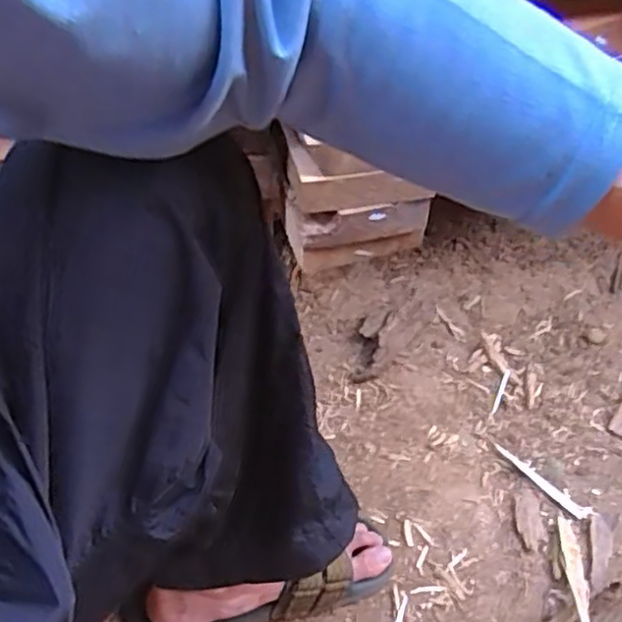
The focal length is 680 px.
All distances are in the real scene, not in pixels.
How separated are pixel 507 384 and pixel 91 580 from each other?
0.588 metres

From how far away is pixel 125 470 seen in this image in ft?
1.266

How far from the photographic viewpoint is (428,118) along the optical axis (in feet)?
0.997

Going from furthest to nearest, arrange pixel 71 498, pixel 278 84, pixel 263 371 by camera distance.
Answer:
pixel 263 371
pixel 71 498
pixel 278 84

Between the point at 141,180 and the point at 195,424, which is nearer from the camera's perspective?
the point at 141,180

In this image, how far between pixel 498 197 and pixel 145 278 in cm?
17.1

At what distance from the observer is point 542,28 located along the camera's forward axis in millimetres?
298

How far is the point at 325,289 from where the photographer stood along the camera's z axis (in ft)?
2.933

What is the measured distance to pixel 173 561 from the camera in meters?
0.543

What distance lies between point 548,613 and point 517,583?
0.047 meters

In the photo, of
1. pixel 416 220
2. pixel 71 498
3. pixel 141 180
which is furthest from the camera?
pixel 416 220

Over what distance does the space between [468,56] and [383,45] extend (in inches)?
1.30

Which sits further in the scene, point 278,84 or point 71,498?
point 71,498

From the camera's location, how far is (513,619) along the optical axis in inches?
25.99

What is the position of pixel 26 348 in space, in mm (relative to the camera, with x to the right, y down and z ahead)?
(-138, 22, 351)

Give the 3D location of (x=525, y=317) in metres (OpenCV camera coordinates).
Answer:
(0.290, 0.015, 0.906)

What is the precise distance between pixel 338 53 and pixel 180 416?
0.642 feet

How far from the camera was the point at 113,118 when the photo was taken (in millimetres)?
299

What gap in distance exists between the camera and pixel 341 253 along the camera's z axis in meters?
0.632

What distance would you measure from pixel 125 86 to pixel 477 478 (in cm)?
61.1

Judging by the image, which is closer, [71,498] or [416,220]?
[71,498]

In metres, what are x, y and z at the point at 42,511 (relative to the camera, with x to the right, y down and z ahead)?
(-0.137, 0.105, 0.350)

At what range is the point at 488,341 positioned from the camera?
0.865 metres
